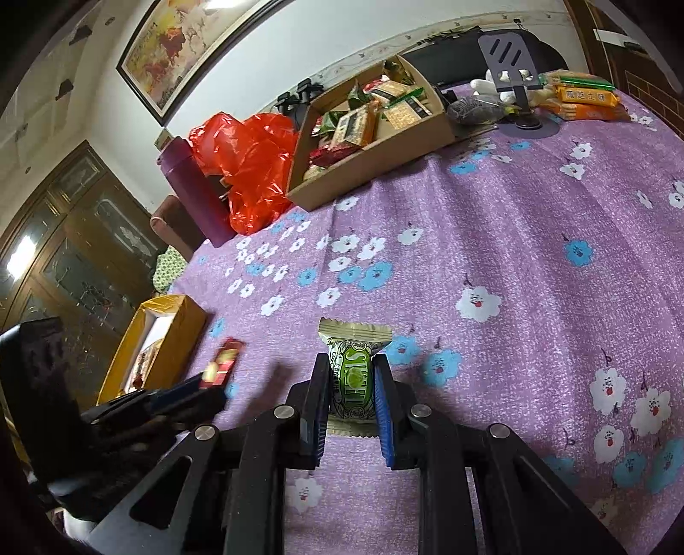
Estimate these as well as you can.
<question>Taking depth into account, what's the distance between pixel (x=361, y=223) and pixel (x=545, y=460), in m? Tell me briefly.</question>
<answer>Straight-line distance, pixel (x=361, y=223) to pixel (x=545, y=460): 0.233 metres.</answer>
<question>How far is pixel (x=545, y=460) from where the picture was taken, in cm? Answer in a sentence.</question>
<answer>From the lens, pixel (x=545, y=460) is about 6.9 centimetres away.</answer>
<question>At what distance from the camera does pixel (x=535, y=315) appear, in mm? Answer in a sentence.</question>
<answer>Pixel (x=535, y=315) has a depth from the camera of 109 millimetres.</answer>
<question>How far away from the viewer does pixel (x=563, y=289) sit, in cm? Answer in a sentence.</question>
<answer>From the lens, pixel (x=563, y=289) is about 10.4 centimetres away.</answer>
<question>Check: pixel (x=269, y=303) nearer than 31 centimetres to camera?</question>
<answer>Yes.</answer>
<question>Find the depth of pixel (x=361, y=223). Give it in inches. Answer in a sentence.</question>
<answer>Along the camera's viewing axis, pixel (x=361, y=223) is 9.6 inches out.</answer>
